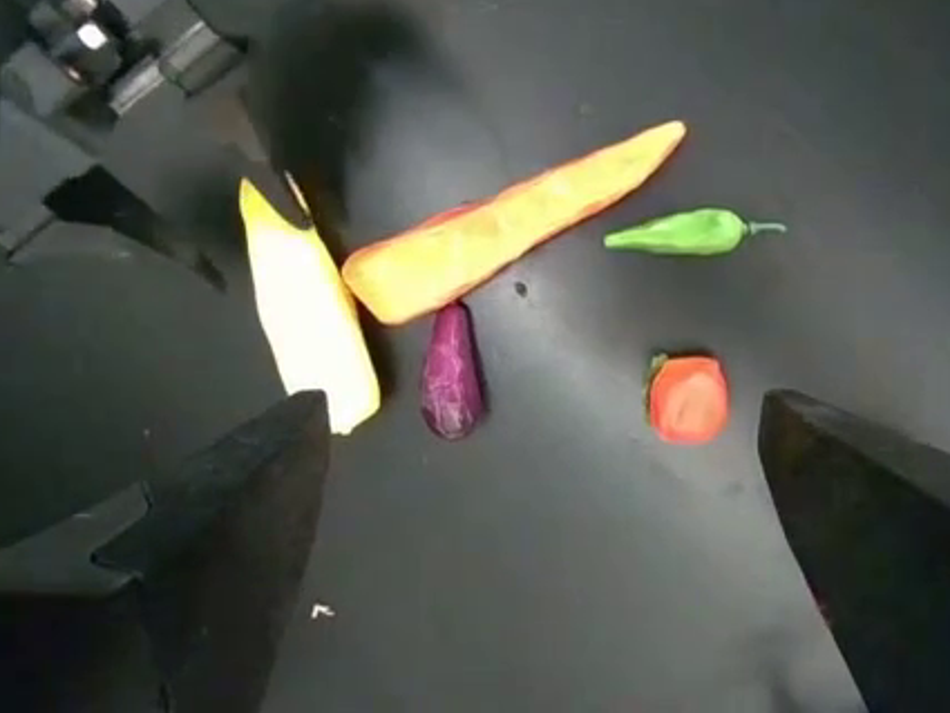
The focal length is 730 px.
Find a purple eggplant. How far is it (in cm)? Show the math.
Pixel: (450, 392)
Opposite edges: (423, 375), (476, 368)
Size in pixels = √((476 − 423)² + (375 − 368)²) = 53 px
True size ≈ 2.2 cm
Distance = focal length × true size / size in pixels = 730 × 2.2 / 53 = 30.3 cm
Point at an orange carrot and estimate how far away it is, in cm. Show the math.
Pixel: (412, 273)
Opposite edges: (359, 296), (665, 158)
Size in pixels = √((665 − 359)² + (296 − 158)²) = 336 px
True size ≈ 13.2 cm
Distance = focal length × true size / size in pixels = 730 × 13.2 / 336 = 28.7 cm
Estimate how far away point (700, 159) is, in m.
0.292
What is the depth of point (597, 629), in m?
0.321
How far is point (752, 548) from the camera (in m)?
0.302
